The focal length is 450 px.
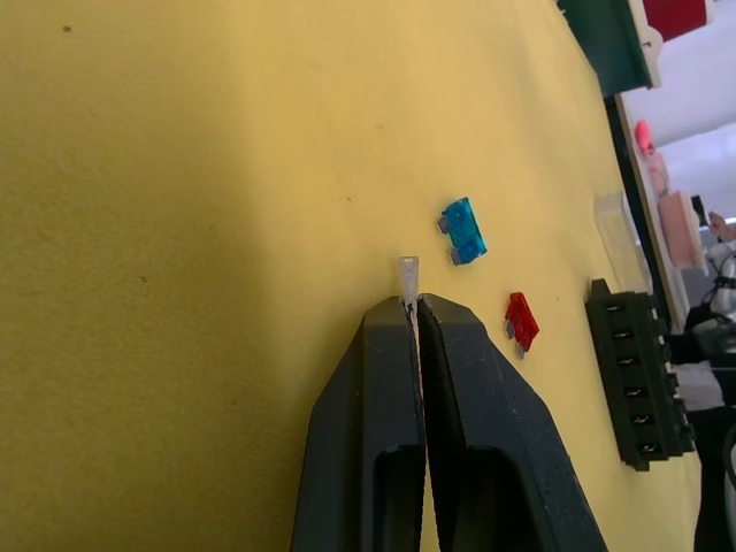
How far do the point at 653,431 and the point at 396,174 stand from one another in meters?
0.22

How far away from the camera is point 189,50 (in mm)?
80

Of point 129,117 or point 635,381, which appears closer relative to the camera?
point 129,117

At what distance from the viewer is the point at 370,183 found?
113mm

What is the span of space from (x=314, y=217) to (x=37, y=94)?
0.05 metres

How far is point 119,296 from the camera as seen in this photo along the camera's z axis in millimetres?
63

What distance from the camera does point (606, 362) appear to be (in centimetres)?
25.6

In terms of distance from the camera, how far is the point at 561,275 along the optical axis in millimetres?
235

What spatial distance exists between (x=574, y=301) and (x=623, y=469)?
10.4cm

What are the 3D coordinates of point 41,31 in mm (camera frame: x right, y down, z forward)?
(-46, -34, 63)

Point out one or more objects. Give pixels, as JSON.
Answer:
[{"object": "clear fuse", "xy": [408, 276]}, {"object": "clear cover", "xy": [611, 216]}]

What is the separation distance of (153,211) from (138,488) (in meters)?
0.04

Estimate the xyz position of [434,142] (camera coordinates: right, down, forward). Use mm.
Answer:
(22, -43, 148)

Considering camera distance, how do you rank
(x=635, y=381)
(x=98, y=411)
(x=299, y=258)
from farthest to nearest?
(x=635, y=381) → (x=299, y=258) → (x=98, y=411)

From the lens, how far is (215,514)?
6.5 centimetres

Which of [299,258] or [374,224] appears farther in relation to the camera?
[374,224]

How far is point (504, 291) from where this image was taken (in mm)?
165

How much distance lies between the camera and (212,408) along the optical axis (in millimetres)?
68
